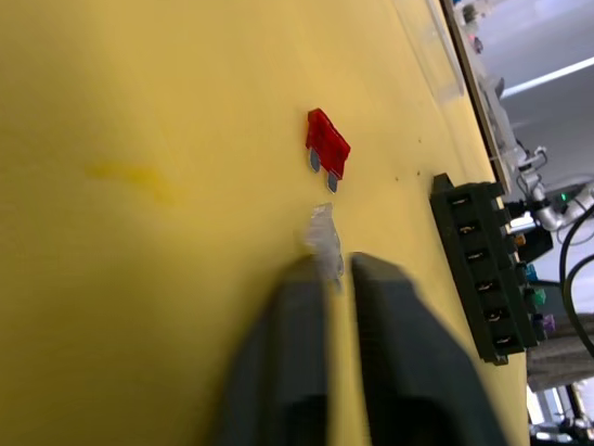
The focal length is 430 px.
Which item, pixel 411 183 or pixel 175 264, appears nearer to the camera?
pixel 175 264

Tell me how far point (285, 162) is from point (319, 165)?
16 mm

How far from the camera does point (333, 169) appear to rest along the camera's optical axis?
0.13m

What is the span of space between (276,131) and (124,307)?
0.209 ft

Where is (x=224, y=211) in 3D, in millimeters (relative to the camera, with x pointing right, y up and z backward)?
(-14, 2, -84)

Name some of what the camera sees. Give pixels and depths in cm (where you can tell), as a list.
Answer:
- red fuse (326, 144): 12.6 cm
- clear fuse (322, 239)

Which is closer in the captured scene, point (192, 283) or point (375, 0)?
point (192, 283)

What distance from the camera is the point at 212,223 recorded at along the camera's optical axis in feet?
0.26

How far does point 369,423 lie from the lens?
71 mm

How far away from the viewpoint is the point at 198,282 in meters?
0.07

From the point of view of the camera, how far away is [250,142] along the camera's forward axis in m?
0.10

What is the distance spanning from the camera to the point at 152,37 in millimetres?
82

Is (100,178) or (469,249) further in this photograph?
(469,249)

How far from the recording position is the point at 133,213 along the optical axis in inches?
2.63

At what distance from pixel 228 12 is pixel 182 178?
2.11 inches

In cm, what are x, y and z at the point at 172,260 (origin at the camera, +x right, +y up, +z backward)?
(-2.0, -0.6, -7.0)

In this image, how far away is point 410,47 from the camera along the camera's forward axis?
30.2cm
